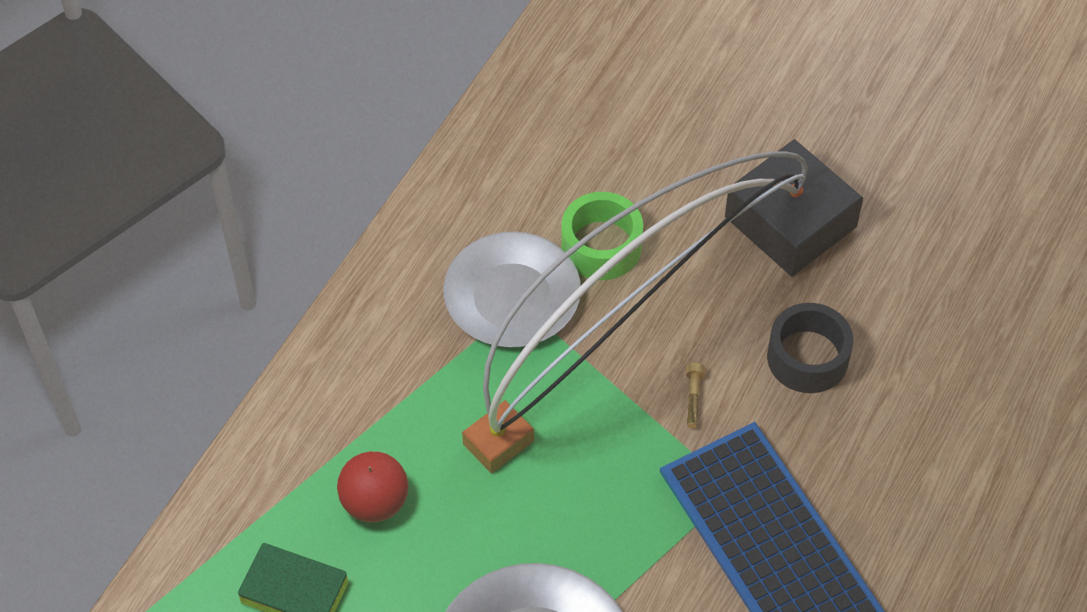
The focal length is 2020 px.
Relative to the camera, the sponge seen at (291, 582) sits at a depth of 2.26 m.
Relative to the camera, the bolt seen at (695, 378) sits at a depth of 2.42 m.
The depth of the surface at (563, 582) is 2.28 m.
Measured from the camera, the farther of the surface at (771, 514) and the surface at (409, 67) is the surface at (409, 67).
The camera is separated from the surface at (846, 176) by 2.60 m.
